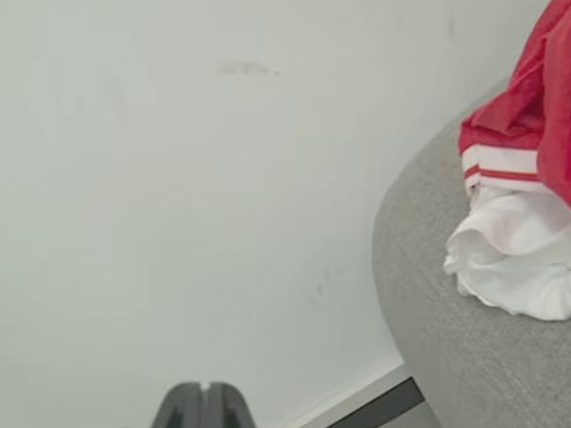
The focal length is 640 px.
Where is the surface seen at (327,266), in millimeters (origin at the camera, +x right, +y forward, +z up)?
(41, 673, -56)

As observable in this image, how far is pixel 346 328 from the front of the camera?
0.70 meters

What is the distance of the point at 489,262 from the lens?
307 mm

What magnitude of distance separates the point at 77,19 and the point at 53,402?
1.322 ft

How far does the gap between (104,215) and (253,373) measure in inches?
9.69

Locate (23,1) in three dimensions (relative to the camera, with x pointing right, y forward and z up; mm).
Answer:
(-219, 544, 174)

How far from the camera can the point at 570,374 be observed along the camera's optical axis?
0.26m

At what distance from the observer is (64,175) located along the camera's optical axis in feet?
1.95

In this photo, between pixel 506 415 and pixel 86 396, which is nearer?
pixel 506 415

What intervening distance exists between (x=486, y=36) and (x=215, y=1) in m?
0.24

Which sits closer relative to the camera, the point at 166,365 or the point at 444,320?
the point at 444,320

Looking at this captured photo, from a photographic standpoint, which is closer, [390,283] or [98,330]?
[390,283]

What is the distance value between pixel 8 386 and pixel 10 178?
0.24m

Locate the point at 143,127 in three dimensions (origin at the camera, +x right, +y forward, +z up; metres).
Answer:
(-0.133, 0.594, 0.078)

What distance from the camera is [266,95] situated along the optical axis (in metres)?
0.60

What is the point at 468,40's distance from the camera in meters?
0.62

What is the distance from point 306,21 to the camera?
59.0cm

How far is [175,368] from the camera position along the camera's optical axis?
683mm

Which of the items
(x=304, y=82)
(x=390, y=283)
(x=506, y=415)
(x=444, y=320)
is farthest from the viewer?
(x=304, y=82)

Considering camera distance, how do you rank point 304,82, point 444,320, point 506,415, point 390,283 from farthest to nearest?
point 304,82
point 390,283
point 444,320
point 506,415

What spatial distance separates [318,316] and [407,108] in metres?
0.23

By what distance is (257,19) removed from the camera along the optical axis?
0.58 m

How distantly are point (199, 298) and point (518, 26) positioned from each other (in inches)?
15.16
